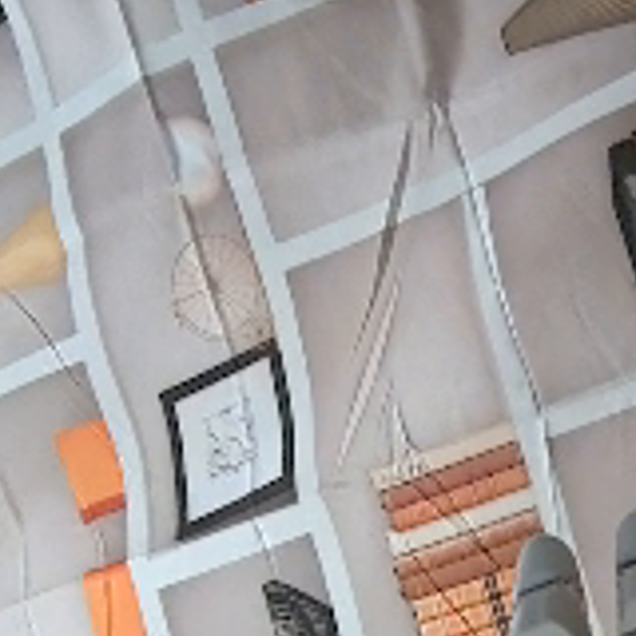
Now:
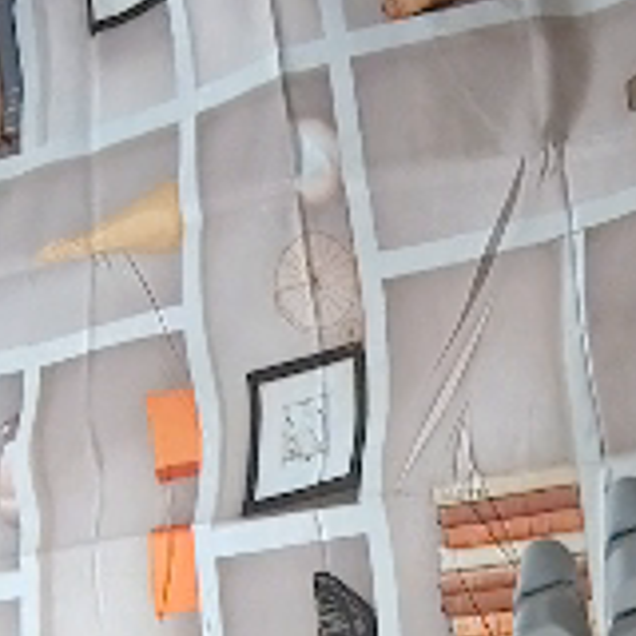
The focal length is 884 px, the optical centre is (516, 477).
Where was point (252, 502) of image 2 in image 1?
[186, 525]
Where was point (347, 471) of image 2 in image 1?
[280, 473]
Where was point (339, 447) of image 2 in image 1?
[268, 450]
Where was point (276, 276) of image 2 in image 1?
[172, 287]
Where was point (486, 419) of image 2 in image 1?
[414, 392]
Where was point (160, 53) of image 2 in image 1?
[10, 77]
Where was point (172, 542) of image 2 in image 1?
[109, 582]
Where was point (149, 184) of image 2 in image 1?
[21, 216]
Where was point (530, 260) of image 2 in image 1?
[433, 224]
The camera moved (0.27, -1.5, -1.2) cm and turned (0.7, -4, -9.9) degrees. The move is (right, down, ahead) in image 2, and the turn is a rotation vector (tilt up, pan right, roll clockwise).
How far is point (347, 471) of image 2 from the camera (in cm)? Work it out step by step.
Match in image 1: (280, 473)
Lens distortion: small
With the camera's turn undone = (280, 473) rotated by (-0.7, 4, 9.9) degrees = (348, 449)
Shift in y = 449 - 471 = -22 px
Pixels from centre = 449 - 477 = -28 px
Depth = (focal length · move down - pixels from centre · move ahead) / shift = (884 · (-1.5) - (-28) · (-1.2)) / (-22) = (-1326 - 33.6) / (-22) = -1359.6 / (-22) = 61.8 cm
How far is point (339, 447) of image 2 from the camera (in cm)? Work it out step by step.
Match in image 1: (268, 450)
Lens distortion: small
With the camera's turn undone = (268, 450) rotated by (-0.7, 4, 9.9) degrees = (340, 425)
Shift in y = 425 - 447 = -22 px
Pixels from centre = 425 - 477 = -52 px
Depth = (focal length · move down - pixels from centre · move ahead) / shift = (884 · (-1.5) - (-52) · (-1.2)) / (-22) = (-1326 - 62.4) / (-22) = -1388.4 / (-22) = 63.1 cm
